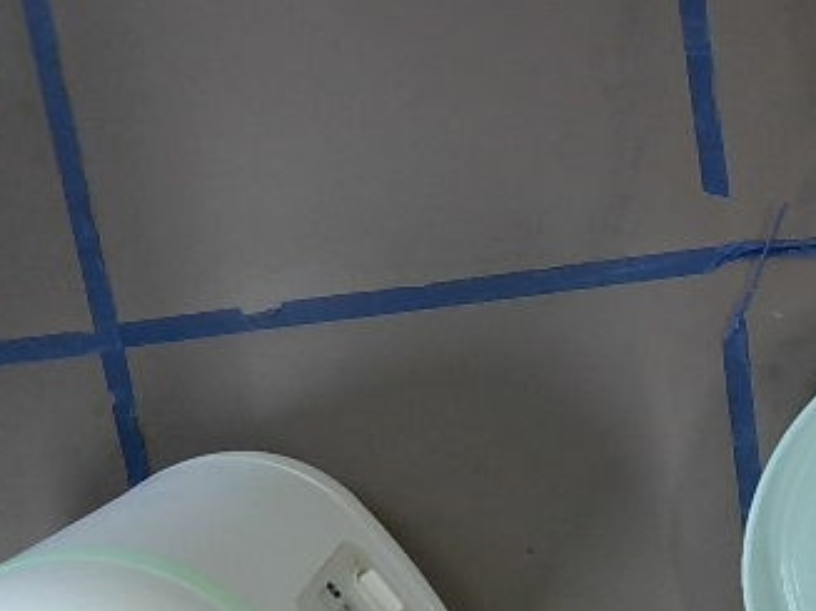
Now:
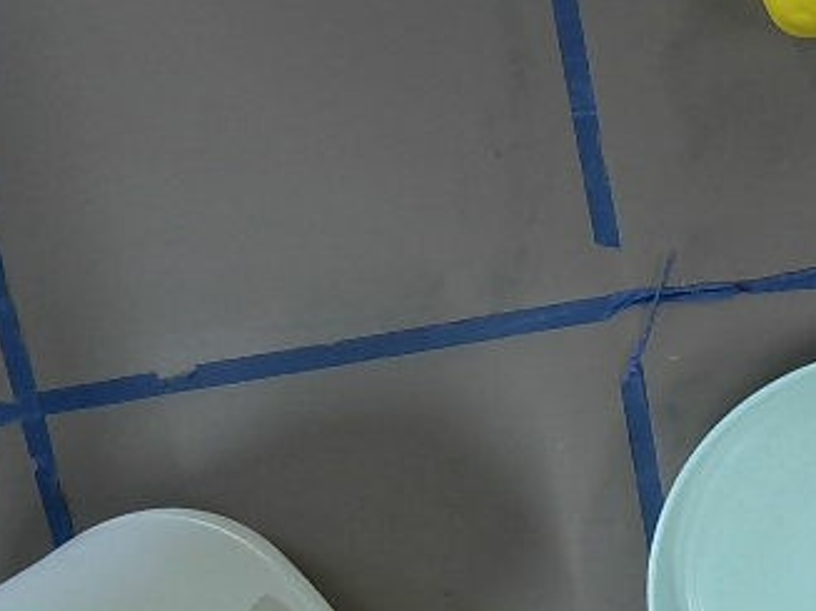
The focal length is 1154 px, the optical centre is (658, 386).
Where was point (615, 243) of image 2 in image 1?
[723, 191]
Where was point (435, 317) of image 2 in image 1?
[531, 263]
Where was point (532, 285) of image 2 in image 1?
[634, 233]
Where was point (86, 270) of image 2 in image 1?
[173, 199]
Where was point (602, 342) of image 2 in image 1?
[705, 296]
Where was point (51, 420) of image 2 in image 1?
[130, 353]
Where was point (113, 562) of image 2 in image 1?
[198, 500]
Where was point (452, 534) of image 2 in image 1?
[538, 490]
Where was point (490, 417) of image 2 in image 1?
[583, 370]
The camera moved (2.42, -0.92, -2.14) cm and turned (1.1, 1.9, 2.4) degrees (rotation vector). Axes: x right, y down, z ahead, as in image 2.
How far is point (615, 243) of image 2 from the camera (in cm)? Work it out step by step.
In image 1: (723, 191)
Lens distortion: small
With the camera's turn undone = (723, 191) rotated by (-1.1, -1.9, -2.4) degrees = (677, 212)
Shift in x = 677 - 615 = 62 px
Pixels from centre = 677 - 658 = 19 px
Depth = (focal length * move right - pixels from centre * move ahead) / shift = (1154 * 2.42 - 19 * (-2.14)) / 62 = (2792.68 - (-40.66)) / 62 = 2833.34 / 62 = 45.7 cm
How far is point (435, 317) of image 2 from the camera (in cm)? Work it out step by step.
In image 1: (531, 263)
Lens distortion: small
With the camera's turn undone = (531, 263) rotated by (-1.1, -1.9, -2.4) degrees = (488, 291)
Shift in x = 488 - 435 = 53 px
Pixels from centre = 488 - 658 = -170 px
Depth = (focal length * move right - pixels from centre * move ahead) / shift = (1154 * 2.42 - (-170) * (-2.14)) / 53 = (2792.68 - 363.8) / 53 = 2428.88 / 53 = 45.8 cm
